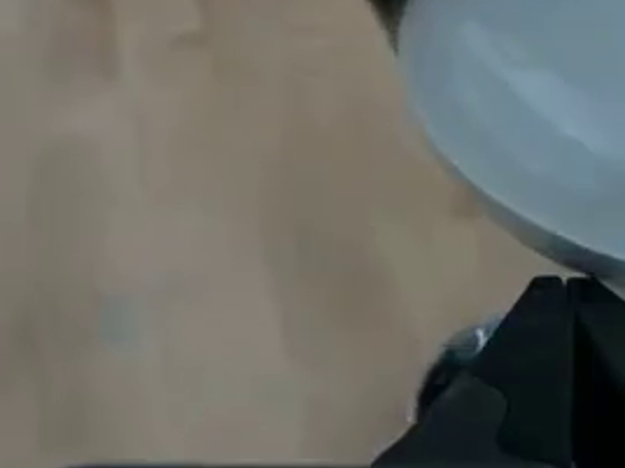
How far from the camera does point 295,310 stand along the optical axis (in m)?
0.29

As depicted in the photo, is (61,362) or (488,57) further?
(61,362)

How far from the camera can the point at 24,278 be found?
1.081 feet

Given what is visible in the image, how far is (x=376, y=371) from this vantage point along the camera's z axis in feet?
0.90

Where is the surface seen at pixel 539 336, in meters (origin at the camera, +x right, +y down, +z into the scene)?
(0.025, 0.011, 0.082)

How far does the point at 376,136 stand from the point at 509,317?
0.26 metres

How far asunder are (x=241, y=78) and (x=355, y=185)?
89mm

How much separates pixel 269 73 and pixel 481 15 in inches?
10.47

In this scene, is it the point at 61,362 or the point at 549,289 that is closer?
the point at 549,289

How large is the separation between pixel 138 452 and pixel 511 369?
22.3 cm

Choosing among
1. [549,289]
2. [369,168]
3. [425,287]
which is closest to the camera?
[549,289]

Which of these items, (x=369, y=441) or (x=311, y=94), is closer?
(x=369, y=441)

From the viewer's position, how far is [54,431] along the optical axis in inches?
11.36

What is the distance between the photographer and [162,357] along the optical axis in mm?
296

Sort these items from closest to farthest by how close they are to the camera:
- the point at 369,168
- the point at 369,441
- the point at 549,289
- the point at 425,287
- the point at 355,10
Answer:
the point at 549,289
the point at 369,441
the point at 425,287
the point at 369,168
the point at 355,10

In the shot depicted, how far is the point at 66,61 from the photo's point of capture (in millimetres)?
404

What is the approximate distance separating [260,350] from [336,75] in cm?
14.1

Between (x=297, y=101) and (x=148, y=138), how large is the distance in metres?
0.07

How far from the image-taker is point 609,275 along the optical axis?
10.3 centimetres

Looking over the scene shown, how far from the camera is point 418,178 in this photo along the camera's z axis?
32.0 cm

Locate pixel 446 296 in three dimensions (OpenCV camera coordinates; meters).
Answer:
(0.051, 0.024, 0.286)

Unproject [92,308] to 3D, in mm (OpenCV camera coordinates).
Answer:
(-79, 27, 315)

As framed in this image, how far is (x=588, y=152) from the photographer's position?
10.1 centimetres
